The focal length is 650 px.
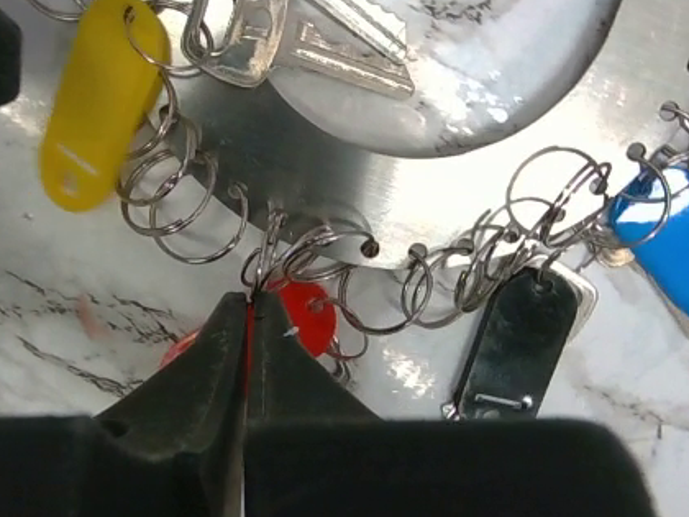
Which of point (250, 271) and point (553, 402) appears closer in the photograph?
point (250, 271)

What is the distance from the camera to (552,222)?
6.34 inches

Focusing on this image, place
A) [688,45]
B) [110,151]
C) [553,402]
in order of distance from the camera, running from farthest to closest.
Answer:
1. [553,402]
2. [688,45]
3. [110,151]

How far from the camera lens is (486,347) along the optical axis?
16.9 cm

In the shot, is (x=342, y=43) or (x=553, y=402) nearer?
(x=342, y=43)

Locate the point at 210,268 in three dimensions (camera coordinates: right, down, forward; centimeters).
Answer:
(-3.3, 0.2, 15.5)

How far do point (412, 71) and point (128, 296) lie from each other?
86 mm

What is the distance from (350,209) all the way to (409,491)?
12.3cm

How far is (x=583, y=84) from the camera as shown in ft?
0.50

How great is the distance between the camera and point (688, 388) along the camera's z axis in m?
0.19

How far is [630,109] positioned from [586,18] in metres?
0.02

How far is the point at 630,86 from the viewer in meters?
0.15

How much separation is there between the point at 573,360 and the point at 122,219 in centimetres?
12.3

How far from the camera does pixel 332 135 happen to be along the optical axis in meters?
0.15

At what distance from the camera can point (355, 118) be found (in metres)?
0.15

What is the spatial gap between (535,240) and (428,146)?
35 millimetres

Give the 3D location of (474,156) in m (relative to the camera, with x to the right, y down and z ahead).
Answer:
(0.030, -0.024, 0.154)

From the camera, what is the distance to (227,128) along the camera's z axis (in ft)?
0.47

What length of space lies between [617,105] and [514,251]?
41 mm

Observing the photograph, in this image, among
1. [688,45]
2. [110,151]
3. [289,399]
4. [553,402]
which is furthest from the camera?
[553,402]

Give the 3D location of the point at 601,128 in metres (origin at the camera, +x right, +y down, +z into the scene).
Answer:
(0.060, -0.031, 0.156)

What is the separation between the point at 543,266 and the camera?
0.542 ft
